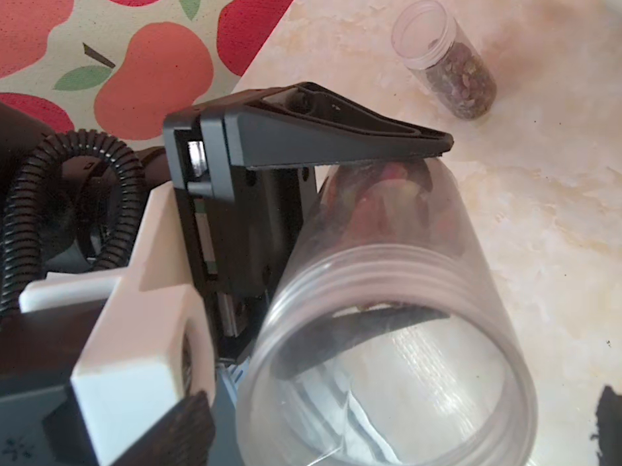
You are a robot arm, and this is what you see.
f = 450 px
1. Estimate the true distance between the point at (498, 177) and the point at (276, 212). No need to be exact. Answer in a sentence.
My estimate is 0.28 m.
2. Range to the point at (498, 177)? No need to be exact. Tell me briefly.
0.39 m from the camera.
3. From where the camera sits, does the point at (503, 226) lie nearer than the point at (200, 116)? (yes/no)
no
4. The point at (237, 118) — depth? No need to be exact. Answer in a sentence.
The point at (237, 118) sits about 0.16 m away.
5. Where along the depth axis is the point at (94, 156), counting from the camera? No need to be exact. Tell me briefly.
0.19 m from the camera.
